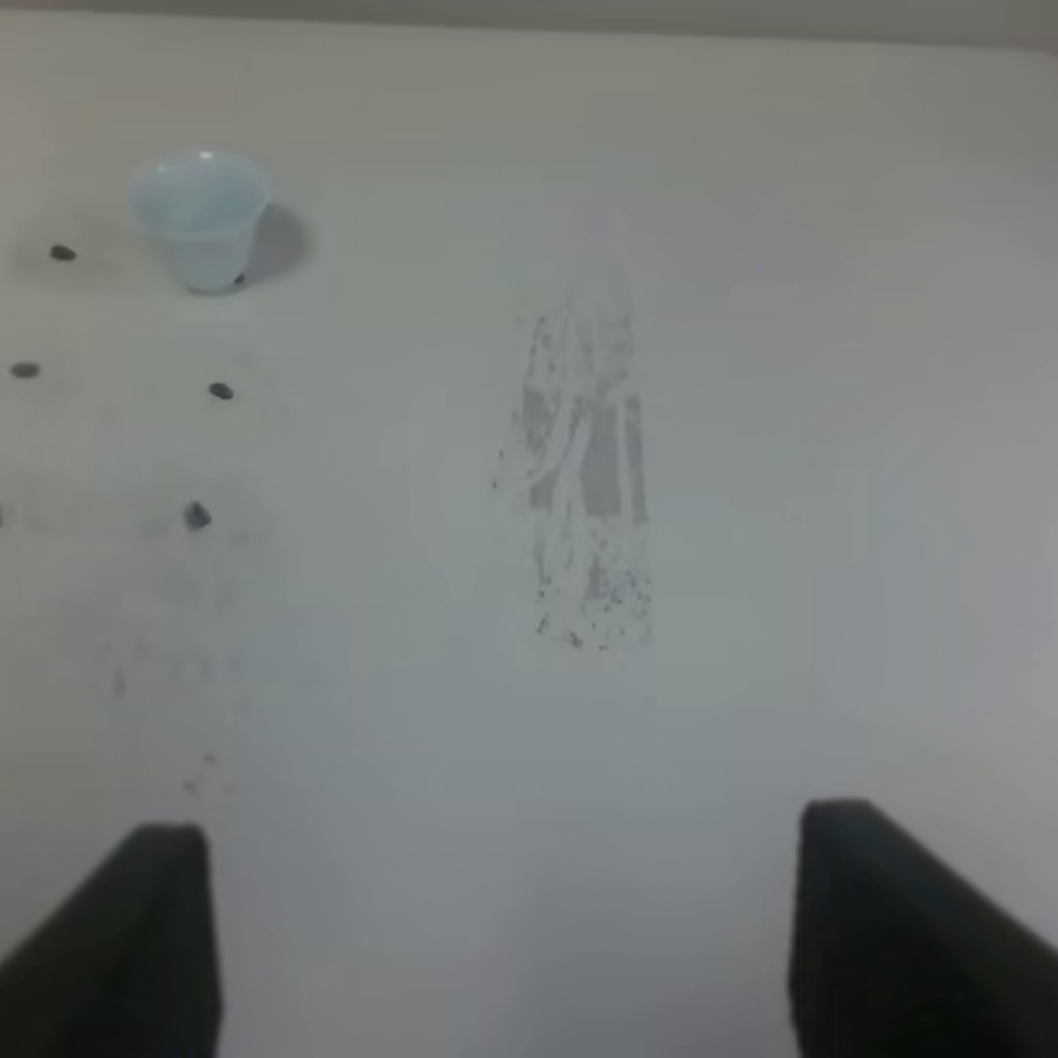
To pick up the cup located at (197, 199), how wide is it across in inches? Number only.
2.1

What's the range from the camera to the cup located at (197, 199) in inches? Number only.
21.6

